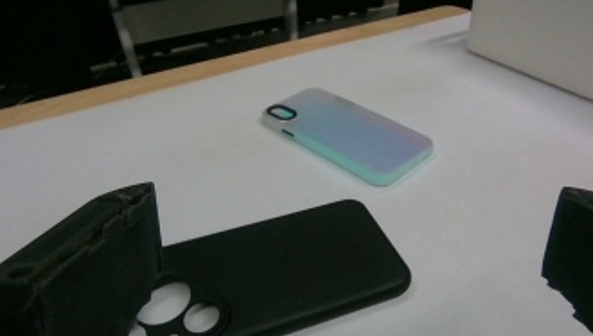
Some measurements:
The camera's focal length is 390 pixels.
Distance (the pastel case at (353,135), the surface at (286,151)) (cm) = 5.8
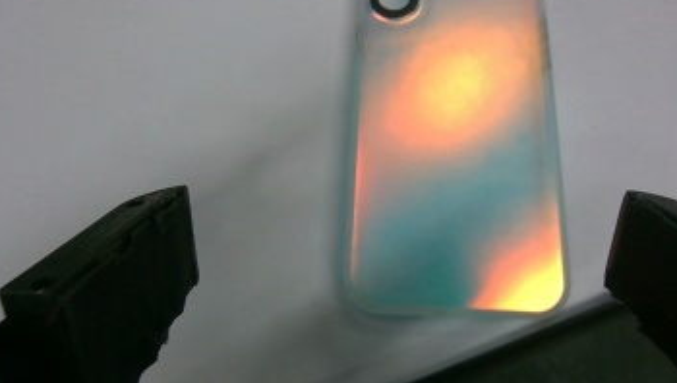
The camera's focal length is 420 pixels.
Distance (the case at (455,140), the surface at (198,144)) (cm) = 9.7
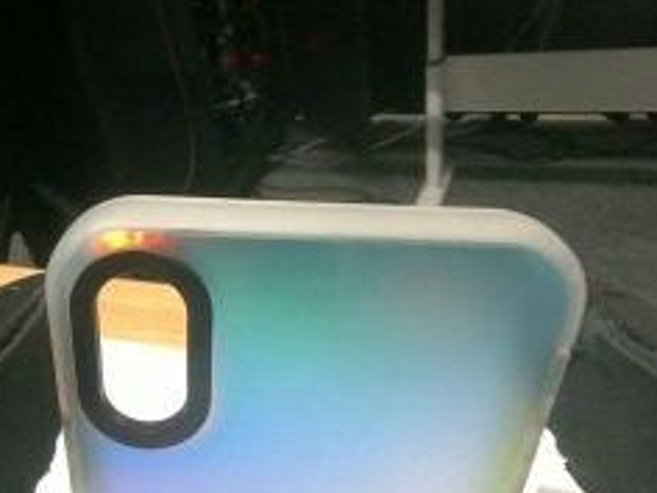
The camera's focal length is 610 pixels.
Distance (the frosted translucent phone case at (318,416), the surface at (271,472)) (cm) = 1.1
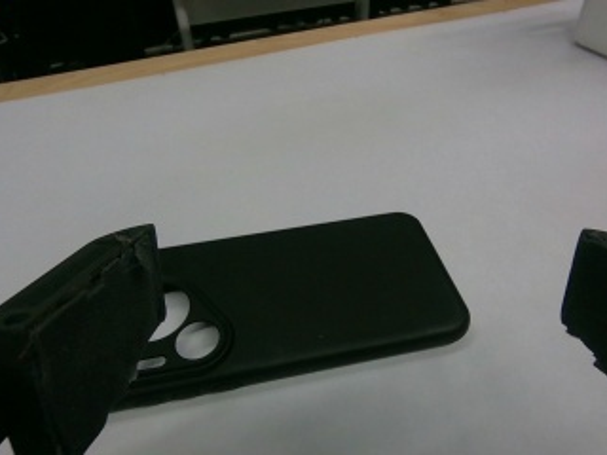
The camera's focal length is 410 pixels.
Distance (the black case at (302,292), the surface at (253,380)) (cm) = 4.2
